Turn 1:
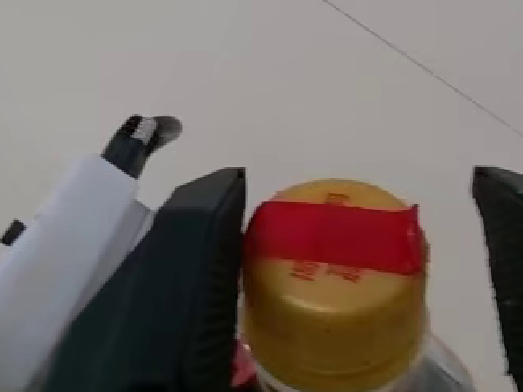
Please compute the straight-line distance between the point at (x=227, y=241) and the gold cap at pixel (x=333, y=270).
1.6 centimeters.
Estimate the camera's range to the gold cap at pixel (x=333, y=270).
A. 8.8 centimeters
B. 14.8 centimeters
A
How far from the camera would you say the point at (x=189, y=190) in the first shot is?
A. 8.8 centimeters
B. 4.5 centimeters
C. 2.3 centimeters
A
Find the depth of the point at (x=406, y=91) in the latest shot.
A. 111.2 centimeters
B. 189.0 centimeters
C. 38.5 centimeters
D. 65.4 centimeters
C
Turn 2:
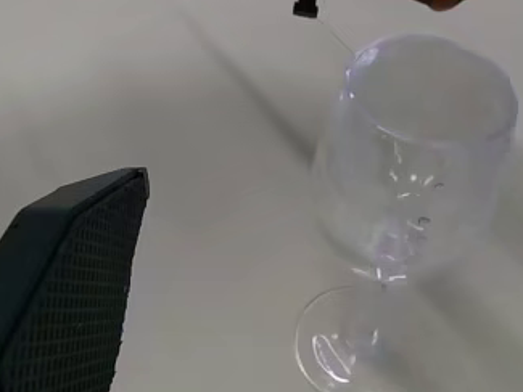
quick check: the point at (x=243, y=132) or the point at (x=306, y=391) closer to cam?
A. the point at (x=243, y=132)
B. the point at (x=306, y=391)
B
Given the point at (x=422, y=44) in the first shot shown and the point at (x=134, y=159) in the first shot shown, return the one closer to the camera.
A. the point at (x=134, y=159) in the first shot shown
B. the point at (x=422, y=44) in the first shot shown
A
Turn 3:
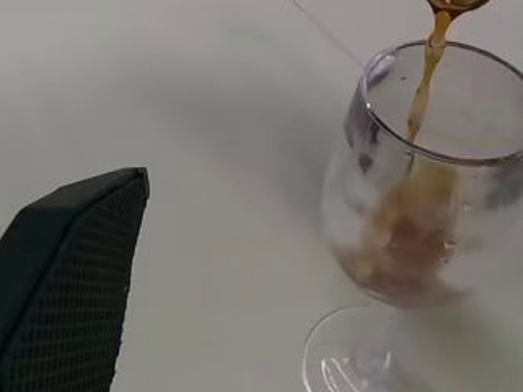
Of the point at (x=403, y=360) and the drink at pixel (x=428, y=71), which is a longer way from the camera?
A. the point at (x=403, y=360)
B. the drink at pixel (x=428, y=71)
A
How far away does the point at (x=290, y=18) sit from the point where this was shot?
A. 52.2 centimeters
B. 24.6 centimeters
A
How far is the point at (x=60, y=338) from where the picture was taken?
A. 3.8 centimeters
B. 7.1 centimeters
B
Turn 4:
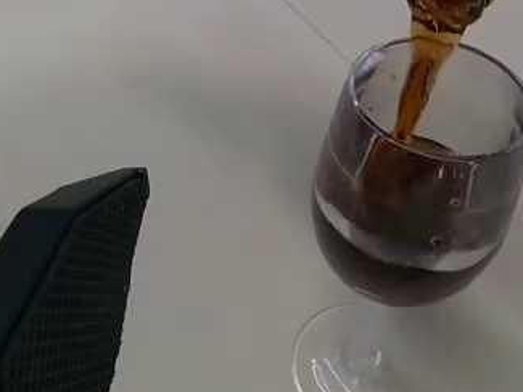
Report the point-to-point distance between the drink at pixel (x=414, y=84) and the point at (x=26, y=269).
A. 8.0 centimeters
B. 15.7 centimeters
B
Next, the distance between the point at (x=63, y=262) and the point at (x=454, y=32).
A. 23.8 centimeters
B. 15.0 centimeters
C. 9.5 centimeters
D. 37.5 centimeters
B
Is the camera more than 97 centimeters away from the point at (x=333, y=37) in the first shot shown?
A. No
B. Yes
A
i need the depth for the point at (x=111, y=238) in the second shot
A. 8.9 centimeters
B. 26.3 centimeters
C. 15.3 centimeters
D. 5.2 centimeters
A
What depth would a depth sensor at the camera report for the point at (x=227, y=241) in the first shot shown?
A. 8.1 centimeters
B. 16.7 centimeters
A
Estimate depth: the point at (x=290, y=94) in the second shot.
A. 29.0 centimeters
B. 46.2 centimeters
B
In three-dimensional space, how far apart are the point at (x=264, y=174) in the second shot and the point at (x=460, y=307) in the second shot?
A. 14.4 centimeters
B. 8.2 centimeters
A
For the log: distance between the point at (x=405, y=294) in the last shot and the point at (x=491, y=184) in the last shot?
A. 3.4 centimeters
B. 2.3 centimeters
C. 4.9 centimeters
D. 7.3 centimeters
C
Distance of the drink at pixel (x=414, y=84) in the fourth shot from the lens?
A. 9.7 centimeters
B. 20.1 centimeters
B
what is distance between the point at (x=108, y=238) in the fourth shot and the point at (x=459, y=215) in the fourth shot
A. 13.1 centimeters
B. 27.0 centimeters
A
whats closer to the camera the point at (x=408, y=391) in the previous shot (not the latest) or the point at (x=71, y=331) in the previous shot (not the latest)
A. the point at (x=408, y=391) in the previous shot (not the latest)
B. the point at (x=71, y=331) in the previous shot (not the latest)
B
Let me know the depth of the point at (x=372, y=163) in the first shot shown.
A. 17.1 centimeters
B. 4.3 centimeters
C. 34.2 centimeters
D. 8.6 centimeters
C
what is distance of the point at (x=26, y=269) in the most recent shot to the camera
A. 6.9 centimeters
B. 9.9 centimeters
A
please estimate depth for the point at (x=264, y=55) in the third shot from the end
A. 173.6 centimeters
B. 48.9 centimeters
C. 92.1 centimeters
B
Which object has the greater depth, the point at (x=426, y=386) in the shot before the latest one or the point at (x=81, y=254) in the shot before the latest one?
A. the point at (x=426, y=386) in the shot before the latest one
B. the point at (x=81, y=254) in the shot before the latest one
A
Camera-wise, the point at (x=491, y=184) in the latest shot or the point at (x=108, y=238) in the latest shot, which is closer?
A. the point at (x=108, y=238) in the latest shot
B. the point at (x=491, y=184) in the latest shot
A
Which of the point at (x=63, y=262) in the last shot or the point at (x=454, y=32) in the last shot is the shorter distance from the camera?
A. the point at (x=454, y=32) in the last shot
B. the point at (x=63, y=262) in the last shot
B
